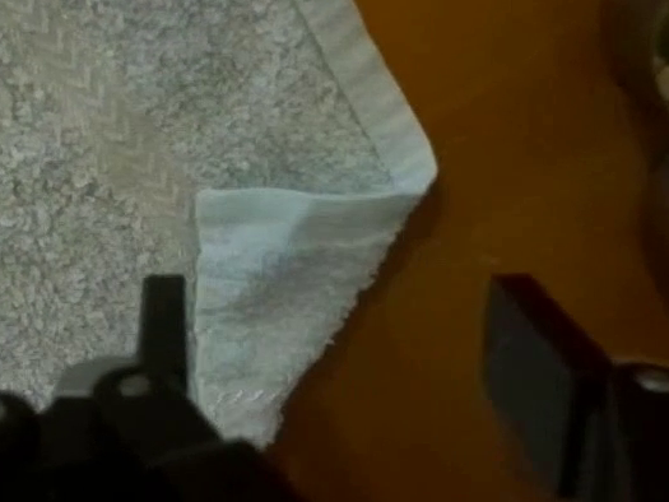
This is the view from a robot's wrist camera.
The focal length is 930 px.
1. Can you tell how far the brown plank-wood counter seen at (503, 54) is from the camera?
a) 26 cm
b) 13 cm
a
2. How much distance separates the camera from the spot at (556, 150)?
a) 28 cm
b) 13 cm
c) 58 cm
a
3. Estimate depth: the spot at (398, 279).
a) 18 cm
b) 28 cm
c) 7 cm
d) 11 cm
b
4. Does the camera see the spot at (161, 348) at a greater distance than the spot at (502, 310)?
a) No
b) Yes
a
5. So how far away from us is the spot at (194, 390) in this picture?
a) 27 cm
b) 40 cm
a
